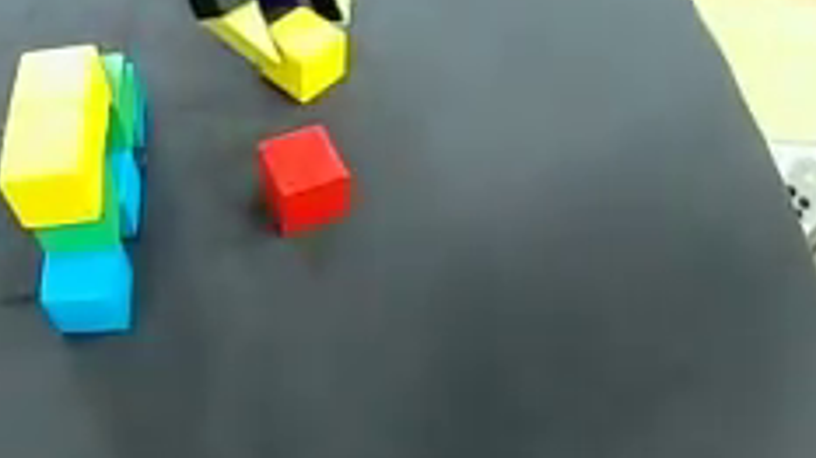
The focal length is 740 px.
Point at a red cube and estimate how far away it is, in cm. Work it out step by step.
Location: (309, 180)
Edges: (291, 135), (318, 226)
Size in the image = √((318 - 291)² + (226 - 135)²) = 95 px
Actual size ≈ 4.1 cm
Distance = focal length · actual size / size in the image = 740 · 4.1 / 95 = 31.9 cm
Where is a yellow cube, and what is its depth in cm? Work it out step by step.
Location: (316, 50)
Edges: (306, 8), (306, 99)
Size in the image = 99 - 8 = 91 px
Actual size ≈ 4.6 cm
Distance = focal length · actual size / size in the image = 740 · 4.6 / 91 = 37.4 cm
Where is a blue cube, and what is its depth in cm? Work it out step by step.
Location: (82, 284)
Edges: (40, 291), (131, 291)
Size in the image = 131 - 40 = 91 px
Actual size ≈ 3.7 cm
Distance = focal length · actual size / size in the image = 740 · 3.7 / 91 = 30.1 cm
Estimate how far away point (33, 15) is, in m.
0.409
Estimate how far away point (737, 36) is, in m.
1.481
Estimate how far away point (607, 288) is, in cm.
30.8
